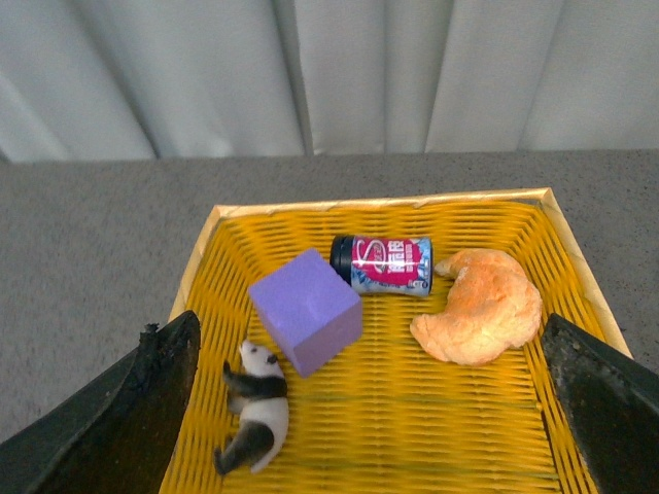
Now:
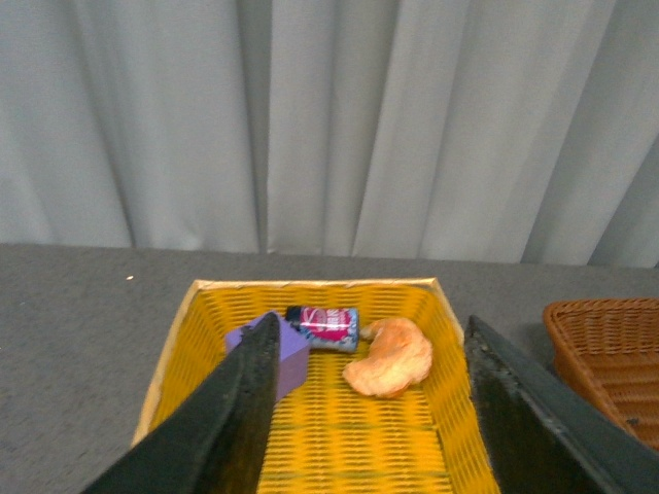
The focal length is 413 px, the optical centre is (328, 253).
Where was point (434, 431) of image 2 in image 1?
[537, 412]
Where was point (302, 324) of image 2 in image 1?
[354, 263]
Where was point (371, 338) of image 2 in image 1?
[451, 276]
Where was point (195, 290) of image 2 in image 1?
[215, 221]
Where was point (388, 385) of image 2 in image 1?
[474, 355]
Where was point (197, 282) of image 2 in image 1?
[217, 208]
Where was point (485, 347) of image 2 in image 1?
on the gripper
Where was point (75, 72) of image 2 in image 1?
out of view
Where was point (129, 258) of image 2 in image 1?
[151, 173]
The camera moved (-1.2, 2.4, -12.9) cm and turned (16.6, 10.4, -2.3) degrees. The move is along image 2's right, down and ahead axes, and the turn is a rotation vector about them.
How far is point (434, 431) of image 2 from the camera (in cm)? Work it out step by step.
Same point in image 1: (537, 412)
Lens distortion: small
Corrected for the turn = (537, 412) rotated by (-16.6, -10.4, 2.3) degrees = (467, 560)
Disparity in y = 560 − 431 = 129 px
Pixels from centre = 560 − 253 = 307 px
Depth = (focal length × move down − pixels from centre × move ahead) / disparity = (413 × 2.4 − 307 × (-12.9)) / 129 = (991.2 − (-3960.3)) / 129 = 4951.5 / 129 = 38.4 cm
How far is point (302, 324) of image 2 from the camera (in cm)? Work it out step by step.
Same point in image 1: (354, 263)
Lens distortion: small
Corrected for the turn = (354, 263) rotated by (-16.6, -10.4, 2.3) degrees = (275, 387)
Disparity in y = 387 − 324 = 63 px
Pixels from centre = 387 − 253 = 134 px
Depth = (focal length × move down − pixels from centre × move ahead) / disparity = (413 × 2.4 − 134 × (-12.9)) / 63 = (991.2 − (-1728.6)) / 63 = 2719.8 / 63 = 43.2 cm
